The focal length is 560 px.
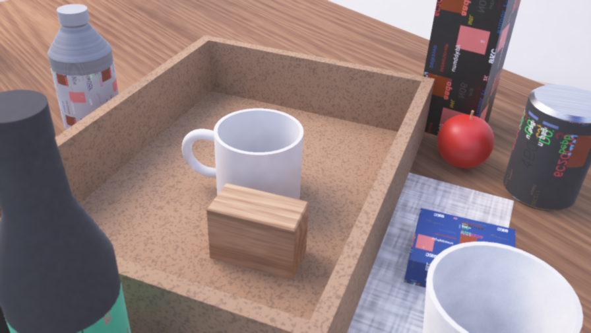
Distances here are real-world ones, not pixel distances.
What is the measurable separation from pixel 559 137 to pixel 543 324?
0.766ft

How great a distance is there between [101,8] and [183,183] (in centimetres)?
58.2

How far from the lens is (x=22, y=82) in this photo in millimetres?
759

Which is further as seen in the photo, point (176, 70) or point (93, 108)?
point (176, 70)

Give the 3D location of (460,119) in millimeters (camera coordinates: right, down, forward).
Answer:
(180, -51, 606)

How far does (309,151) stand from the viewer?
638mm

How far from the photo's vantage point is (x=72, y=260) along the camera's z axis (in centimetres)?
26.8

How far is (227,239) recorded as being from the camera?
468mm

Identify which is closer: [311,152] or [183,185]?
[183,185]

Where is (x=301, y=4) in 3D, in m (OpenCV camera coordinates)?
(0.012, -0.313, 1.074)

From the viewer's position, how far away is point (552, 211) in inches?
22.34

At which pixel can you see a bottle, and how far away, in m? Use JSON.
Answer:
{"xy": [80, 65], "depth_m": 0.579}

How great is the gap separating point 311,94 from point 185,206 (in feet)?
0.779

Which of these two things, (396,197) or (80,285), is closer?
(80,285)

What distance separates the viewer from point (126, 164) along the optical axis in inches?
23.76

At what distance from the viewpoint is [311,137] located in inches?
26.15

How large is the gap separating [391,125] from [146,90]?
11.50 inches

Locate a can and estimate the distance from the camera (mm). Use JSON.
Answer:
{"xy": [551, 148], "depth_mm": 527}

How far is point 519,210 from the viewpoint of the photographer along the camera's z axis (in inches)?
22.33

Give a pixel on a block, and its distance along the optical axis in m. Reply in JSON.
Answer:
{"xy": [258, 230], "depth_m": 0.451}

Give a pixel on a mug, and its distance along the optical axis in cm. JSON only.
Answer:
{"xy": [253, 139], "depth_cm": 57.6}
